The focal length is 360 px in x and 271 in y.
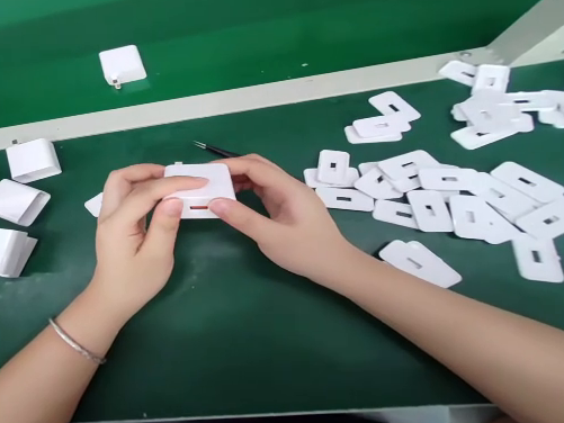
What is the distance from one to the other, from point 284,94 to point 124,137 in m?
0.193

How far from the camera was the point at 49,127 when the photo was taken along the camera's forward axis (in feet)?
1.183

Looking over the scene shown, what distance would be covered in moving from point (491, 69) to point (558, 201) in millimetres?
181

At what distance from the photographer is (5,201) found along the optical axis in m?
0.302

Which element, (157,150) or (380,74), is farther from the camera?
(380,74)

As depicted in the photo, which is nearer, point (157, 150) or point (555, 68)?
point (157, 150)

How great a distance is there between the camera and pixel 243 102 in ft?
1.324

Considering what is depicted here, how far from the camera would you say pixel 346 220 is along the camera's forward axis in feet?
1.254

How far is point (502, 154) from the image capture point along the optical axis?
16.60 inches

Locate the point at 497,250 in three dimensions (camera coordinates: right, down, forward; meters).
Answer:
(0.163, 0.037, 0.397)

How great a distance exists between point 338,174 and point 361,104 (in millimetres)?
110

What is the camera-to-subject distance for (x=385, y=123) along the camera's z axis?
414 millimetres

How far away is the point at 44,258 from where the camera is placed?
12.97 inches

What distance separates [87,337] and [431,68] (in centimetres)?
48.1

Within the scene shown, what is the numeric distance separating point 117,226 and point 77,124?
0.238 metres

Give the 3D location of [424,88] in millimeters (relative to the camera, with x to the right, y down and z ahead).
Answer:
(142, -173, 436)

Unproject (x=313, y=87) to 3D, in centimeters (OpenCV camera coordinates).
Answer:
(3.6, -18.4, 42.1)

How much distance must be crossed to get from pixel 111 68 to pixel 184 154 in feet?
0.576

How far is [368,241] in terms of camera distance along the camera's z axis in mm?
376

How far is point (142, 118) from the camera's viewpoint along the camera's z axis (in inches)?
15.11
